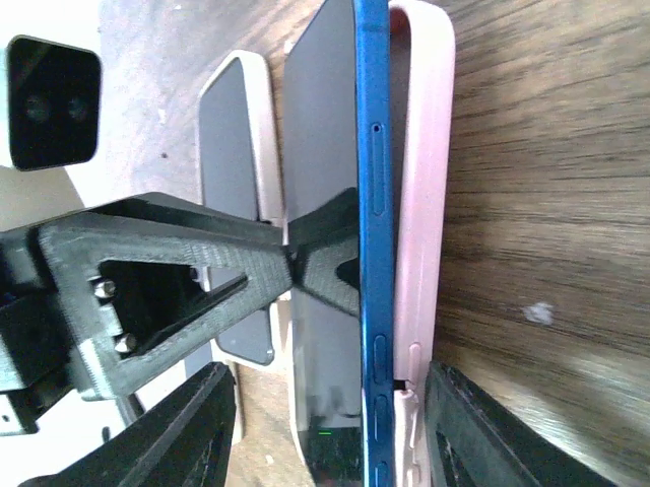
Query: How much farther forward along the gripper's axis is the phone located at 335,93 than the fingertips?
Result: 4.3 cm.
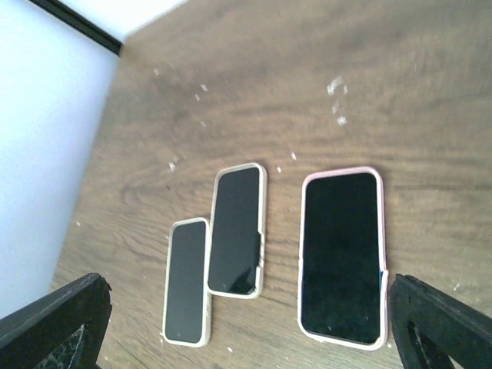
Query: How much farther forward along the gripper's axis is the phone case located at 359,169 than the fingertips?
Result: 18.7 cm.
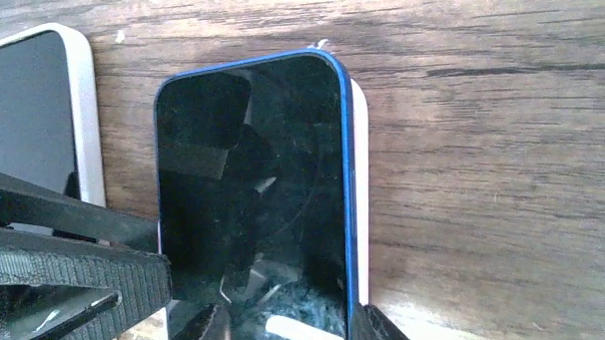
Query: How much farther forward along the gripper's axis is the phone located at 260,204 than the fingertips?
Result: 3.2 cm.
